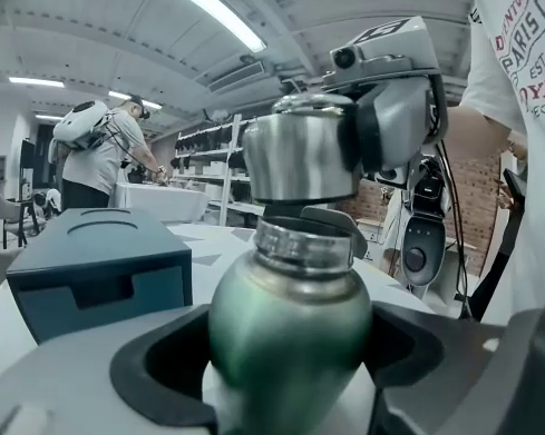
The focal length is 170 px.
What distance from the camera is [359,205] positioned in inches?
83.49

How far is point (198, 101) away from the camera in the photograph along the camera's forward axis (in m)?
3.531

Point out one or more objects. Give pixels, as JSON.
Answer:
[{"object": "round green travel cup", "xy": [291, 332]}, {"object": "lid", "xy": [301, 154]}]

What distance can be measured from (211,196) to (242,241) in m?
2.659

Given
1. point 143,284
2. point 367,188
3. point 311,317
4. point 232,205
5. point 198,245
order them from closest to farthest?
point 311,317 < point 143,284 < point 198,245 < point 367,188 < point 232,205

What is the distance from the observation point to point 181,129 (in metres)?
4.577

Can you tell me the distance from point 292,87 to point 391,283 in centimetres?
300.9

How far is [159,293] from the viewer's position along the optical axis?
131mm

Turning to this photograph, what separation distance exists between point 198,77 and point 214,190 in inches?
84.62

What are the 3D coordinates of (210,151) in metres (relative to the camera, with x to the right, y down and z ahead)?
(-1.112, -1.168, 2.816)

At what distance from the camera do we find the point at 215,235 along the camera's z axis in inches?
16.92

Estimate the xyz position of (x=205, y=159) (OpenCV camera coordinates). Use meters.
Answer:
(-1.334, -1.154, 3.167)

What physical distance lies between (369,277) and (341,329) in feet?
0.905

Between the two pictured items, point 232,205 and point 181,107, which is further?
point 181,107

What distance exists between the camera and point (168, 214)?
1164mm

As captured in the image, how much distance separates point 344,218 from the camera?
31.40 inches

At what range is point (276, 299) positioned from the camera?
0.237ft

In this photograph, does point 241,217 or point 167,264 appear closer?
point 167,264
